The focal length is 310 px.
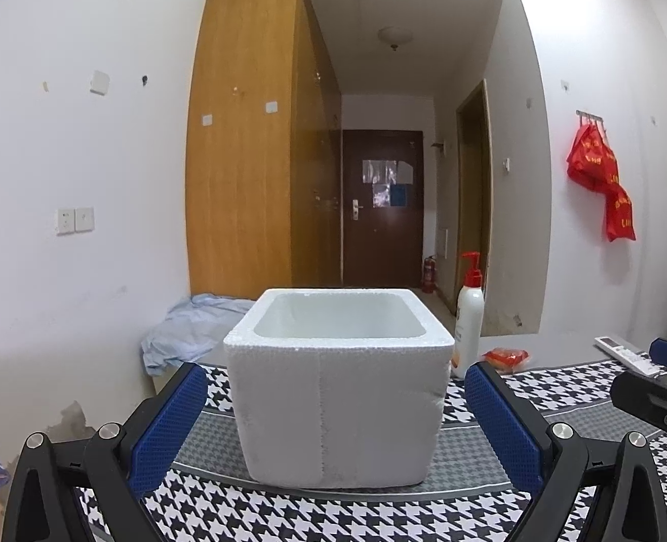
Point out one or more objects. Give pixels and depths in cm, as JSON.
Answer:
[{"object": "white foam box", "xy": [338, 407], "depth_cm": 22.6}, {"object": "wooden wardrobe", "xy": [252, 133], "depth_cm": 140.8}, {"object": "pale blue cloth", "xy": [191, 326], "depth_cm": 127.7}]

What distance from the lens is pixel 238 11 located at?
4.164ft

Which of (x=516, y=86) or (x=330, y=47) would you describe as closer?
(x=516, y=86)

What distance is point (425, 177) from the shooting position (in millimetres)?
3721

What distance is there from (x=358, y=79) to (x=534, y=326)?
10.419 ft

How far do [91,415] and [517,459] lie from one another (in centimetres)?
129.5

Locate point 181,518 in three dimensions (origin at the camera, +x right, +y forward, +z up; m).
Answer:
(-0.141, 0.193, -0.227)

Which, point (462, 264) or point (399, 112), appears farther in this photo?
point (399, 112)

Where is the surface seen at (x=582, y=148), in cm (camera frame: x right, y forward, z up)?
(118.2, 104.4, 58.4)

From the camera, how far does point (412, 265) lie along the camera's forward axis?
3.946 m

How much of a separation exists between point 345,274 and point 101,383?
3.359m

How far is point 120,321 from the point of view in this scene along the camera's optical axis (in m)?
1.042

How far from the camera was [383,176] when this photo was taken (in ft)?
12.419

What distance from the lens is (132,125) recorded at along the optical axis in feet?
3.339

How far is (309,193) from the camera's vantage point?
1926 millimetres

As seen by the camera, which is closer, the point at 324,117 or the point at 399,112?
the point at 324,117

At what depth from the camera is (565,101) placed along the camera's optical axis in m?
1.074

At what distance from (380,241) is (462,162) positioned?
5.210ft
